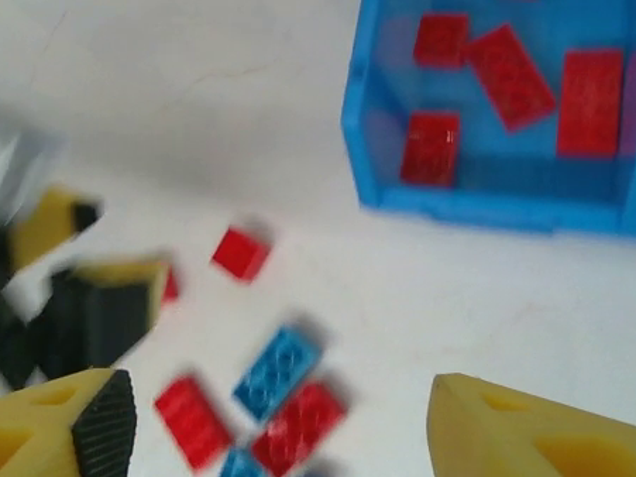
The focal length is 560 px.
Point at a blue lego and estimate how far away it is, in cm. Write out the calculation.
Pixel: (291, 356)
Edge pixels: (246, 410), (305, 337)
Size in the image = √((305 − 246)² + (410 − 337)²) = 94 px
True size ≈ 6.8 cm
Depth = focal length × true size / size in the image = 560 × 6.8 / 94 = 40.5 cm
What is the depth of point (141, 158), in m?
0.504
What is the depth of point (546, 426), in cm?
7.0
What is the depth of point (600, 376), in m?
0.319
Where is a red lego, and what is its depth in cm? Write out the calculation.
Pixel: (522, 99)
Edge pixels: (486, 34), (535, 121)
Size in the image = √((535 − 486)² + (121 − 34)²) = 100 px
True size ≈ 6.6 cm
Depth = focal length × true size / size in the image = 560 × 6.6 / 100 = 37.0 cm
